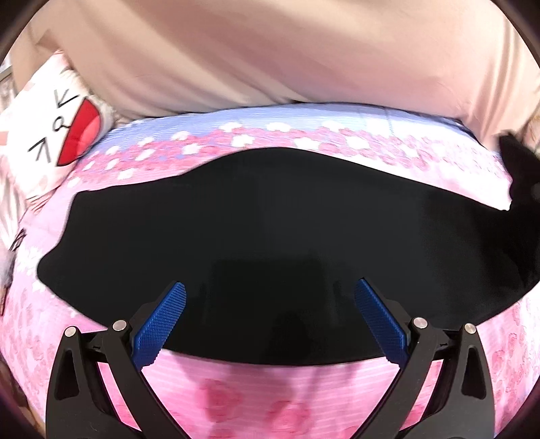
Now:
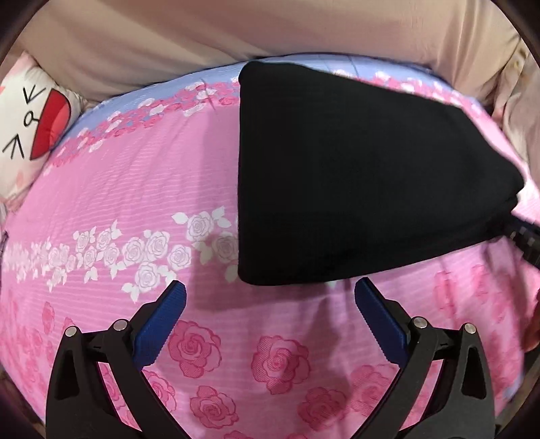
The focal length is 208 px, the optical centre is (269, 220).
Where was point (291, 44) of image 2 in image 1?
[330, 93]
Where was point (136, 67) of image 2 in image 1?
[172, 94]
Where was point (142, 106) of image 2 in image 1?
[176, 139]
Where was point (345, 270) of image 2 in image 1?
[352, 355]
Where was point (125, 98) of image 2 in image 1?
[159, 122]
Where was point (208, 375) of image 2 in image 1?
[226, 421]
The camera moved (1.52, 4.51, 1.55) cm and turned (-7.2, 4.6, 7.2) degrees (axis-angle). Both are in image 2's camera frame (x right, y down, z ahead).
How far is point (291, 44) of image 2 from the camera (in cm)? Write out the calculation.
Same point in image 1: (330, 93)
Lens distortion: too large to triangulate
Depth ~ 30.1 cm
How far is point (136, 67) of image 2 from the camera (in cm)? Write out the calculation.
Same point in image 1: (172, 94)
Lens distortion: too large to triangulate
Depth ~ 29.1 cm
